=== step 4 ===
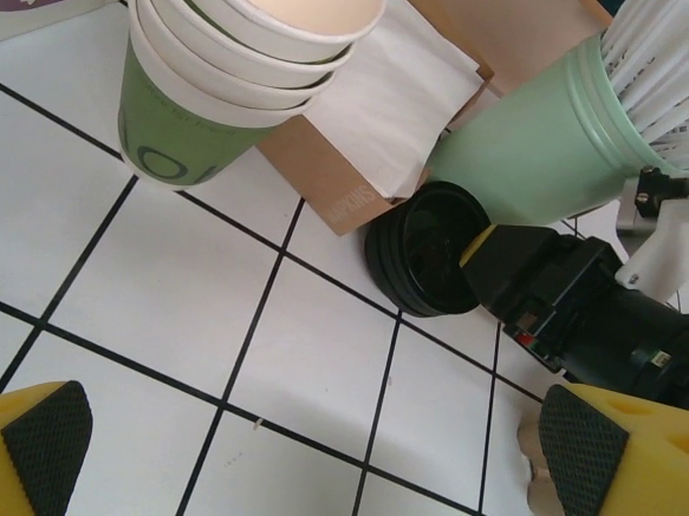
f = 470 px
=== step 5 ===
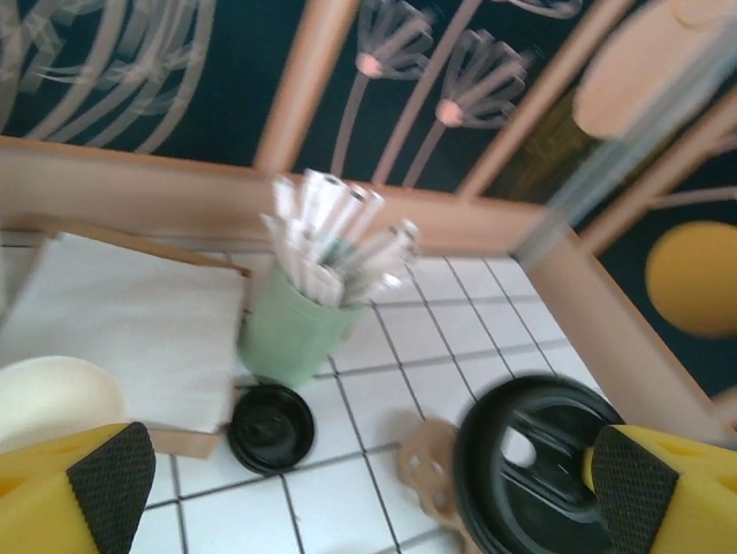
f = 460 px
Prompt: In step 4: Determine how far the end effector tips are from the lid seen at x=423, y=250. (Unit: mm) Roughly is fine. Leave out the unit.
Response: 247

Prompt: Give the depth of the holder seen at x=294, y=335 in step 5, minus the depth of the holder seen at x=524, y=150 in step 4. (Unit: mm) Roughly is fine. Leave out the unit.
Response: 144

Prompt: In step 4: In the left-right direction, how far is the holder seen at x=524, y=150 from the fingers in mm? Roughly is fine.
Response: right 143

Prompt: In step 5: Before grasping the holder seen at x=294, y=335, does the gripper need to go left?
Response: Yes

